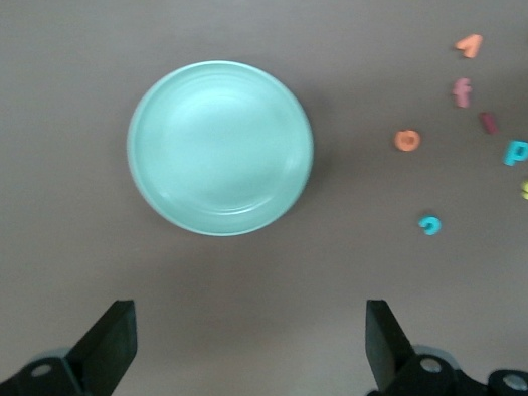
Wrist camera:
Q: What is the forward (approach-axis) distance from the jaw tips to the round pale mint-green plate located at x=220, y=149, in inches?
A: 11.2 in
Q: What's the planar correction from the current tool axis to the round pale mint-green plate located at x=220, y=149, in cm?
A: 5.4 cm to the left, then 5.1 cm up
